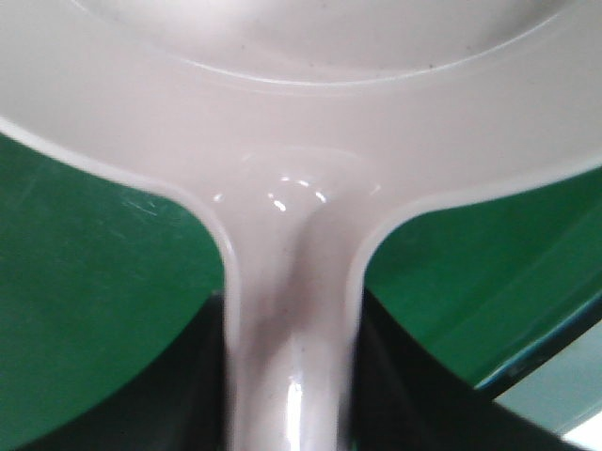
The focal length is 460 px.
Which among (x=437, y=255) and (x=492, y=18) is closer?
(x=492, y=18)

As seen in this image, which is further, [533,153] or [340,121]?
[340,121]

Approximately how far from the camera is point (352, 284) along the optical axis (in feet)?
0.334

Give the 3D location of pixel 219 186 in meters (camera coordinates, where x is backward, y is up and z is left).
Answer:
(-0.119, 0.005, 0.017)

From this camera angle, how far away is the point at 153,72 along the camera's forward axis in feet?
0.451

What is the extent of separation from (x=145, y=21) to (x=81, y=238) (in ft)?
0.364

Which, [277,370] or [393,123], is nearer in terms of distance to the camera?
[277,370]

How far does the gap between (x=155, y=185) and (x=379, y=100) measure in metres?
0.073

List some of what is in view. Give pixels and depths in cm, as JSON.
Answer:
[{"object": "dustpan", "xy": [301, 122], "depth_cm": 14.3}]

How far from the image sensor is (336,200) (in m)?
0.114

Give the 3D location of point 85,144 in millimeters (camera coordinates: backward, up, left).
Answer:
(-120, 16, 52)

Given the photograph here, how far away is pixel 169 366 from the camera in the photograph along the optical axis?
0.079 m

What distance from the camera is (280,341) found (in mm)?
89

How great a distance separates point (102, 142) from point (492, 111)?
99 mm

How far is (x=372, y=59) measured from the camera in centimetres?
15.1

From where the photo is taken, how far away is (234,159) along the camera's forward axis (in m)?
0.127

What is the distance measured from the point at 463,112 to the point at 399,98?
18mm

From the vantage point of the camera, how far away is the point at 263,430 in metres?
0.094
